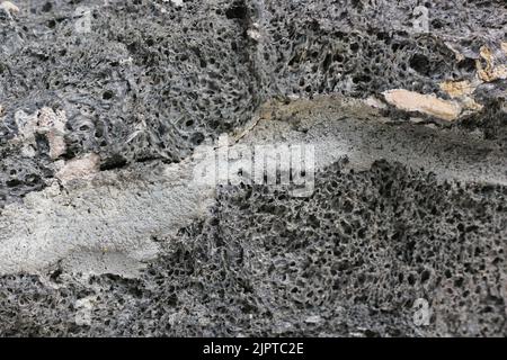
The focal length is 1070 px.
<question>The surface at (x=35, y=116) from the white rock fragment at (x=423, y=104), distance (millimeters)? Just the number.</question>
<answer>368</answer>
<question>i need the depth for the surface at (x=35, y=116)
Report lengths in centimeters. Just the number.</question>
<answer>102.6</answer>
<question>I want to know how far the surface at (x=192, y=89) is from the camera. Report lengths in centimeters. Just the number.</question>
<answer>102.9</answer>
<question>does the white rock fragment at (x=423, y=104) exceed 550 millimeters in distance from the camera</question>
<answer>Yes</answer>
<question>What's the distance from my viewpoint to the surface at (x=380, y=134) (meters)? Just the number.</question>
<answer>1.025</answer>
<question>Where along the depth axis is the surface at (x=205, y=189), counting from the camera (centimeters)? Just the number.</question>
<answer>101.8</answer>
